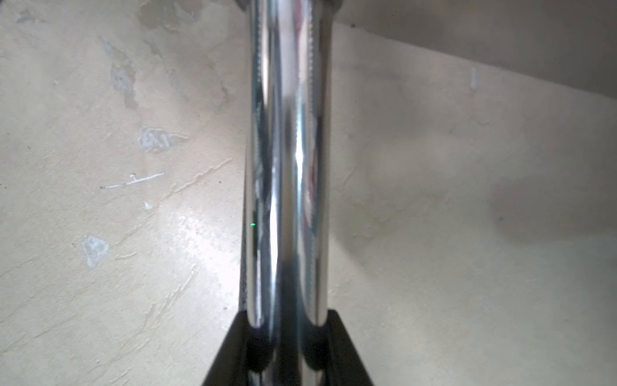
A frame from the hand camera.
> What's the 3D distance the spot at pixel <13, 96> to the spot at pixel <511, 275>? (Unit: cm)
28.8 cm
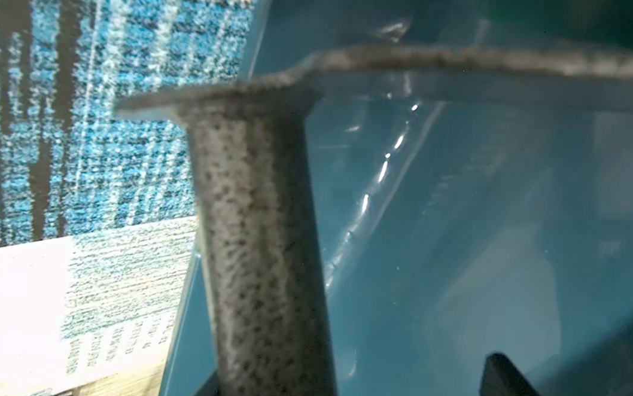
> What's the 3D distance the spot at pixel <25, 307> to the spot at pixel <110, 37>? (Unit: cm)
18.6 cm
